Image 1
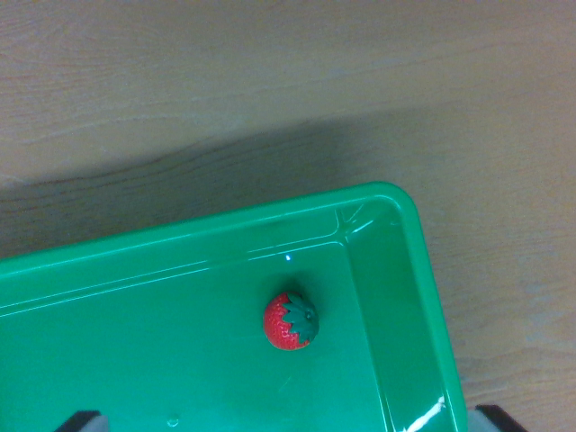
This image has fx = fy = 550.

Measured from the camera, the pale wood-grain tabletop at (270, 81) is 47.7 centimeters away.
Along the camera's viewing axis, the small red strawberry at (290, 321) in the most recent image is 42.2 centimeters out.
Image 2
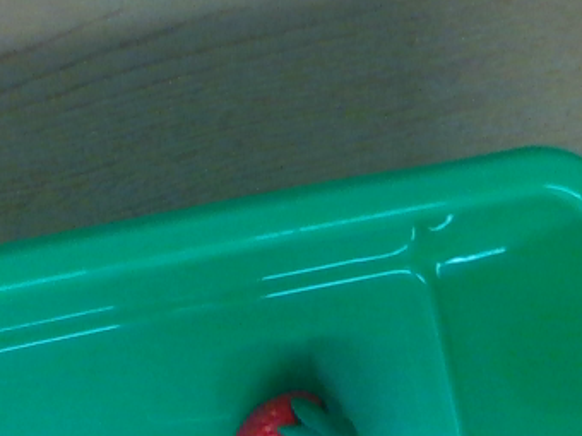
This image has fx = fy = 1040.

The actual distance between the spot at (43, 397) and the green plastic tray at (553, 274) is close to 18.6 centimeters.
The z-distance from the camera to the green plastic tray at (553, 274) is 27.9 centimeters.
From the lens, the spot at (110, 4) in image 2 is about 37.4 centimeters away.
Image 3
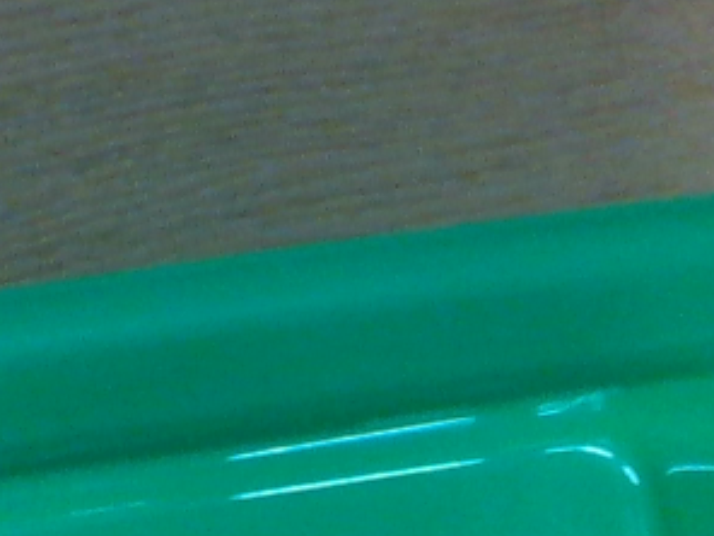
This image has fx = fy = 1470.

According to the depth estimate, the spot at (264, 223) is 23.3 centimeters from the camera.
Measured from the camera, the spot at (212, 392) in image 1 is 45.7 centimeters away.
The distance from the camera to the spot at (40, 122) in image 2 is 37.3 centimeters.
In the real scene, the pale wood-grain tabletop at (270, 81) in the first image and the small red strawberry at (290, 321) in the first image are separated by 20.7 centimeters, point to point.
